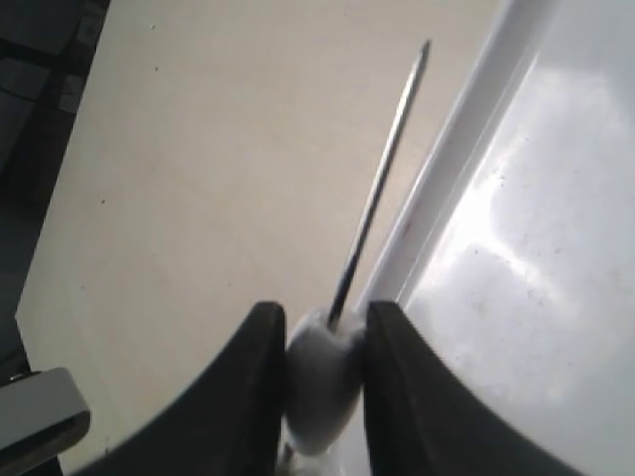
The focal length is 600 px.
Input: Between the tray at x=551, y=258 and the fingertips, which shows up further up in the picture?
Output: The tray at x=551, y=258
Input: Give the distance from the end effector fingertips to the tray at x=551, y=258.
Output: About 4.3 in
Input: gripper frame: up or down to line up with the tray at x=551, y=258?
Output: Down
